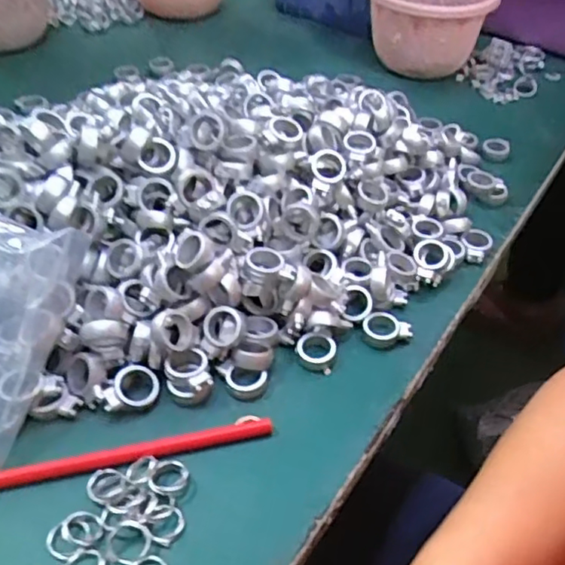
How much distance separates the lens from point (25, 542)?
0.306m

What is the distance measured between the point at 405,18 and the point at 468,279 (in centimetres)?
30.7

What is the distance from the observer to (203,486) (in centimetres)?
32.7

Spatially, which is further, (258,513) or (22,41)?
(22,41)

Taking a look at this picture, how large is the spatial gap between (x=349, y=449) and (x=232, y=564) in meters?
0.094

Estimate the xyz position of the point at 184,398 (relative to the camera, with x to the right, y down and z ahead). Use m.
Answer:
(-0.059, 0.072, 0.365)

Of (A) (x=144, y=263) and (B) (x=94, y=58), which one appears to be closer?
(A) (x=144, y=263)

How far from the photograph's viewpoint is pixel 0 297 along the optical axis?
395mm

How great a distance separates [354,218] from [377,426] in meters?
0.160

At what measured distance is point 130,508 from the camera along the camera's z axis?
0.308m

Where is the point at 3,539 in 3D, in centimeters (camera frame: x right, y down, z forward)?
(-14.3, 13.4, 30.8)

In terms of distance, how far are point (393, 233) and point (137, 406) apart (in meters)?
0.223

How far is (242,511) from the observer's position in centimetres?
31.6

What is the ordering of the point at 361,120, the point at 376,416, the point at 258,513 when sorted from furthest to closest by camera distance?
the point at 361,120 > the point at 376,416 > the point at 258,513

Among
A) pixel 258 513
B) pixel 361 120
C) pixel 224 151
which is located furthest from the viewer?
pixel 361 120

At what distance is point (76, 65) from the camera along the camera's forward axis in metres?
0.754

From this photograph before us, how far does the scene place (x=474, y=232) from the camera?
47.0cm

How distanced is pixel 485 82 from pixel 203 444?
0.508 m

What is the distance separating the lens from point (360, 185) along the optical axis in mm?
447

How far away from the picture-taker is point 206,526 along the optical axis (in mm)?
309

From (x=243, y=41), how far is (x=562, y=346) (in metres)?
0.951

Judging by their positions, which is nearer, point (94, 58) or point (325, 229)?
point (325, 229)

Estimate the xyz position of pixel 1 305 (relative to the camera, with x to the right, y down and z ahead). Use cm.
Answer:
(-17.6, 1.6, 39.2)
